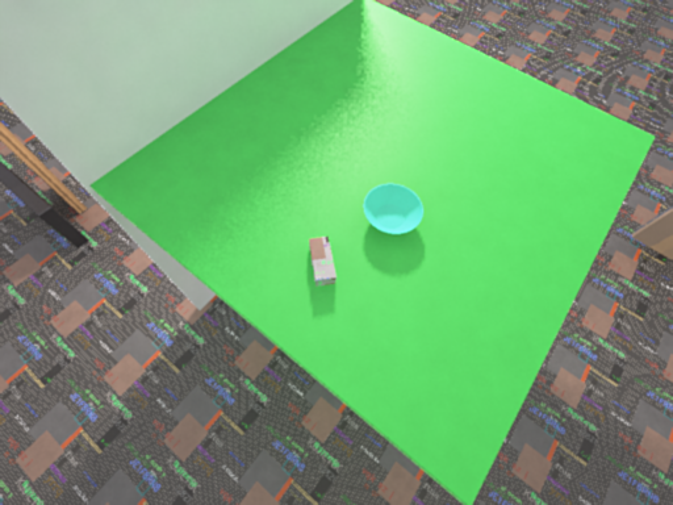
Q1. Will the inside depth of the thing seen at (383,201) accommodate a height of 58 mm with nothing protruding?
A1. no

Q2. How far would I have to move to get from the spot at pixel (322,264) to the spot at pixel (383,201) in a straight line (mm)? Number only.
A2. 223

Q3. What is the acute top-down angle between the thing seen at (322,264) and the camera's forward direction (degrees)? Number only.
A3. 15

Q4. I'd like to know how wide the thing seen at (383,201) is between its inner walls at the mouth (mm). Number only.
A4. 127

